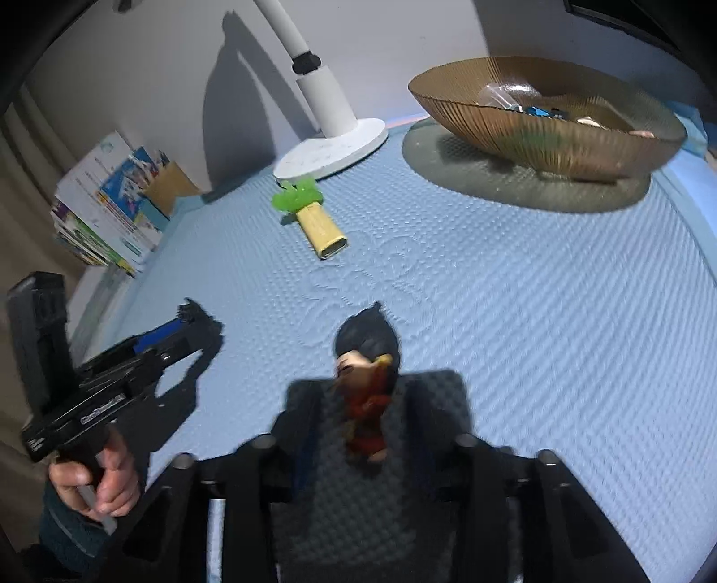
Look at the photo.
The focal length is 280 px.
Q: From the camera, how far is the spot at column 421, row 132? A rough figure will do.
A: It's about 26 cm away.
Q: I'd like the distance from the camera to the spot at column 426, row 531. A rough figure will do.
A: I'd estimate 9 cm.
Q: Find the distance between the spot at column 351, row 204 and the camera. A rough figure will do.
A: Roughly 23 cm.
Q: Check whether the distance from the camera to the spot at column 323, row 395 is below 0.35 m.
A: Yes
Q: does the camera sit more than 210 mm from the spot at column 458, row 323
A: No
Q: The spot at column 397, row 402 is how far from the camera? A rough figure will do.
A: That's 13 cm.
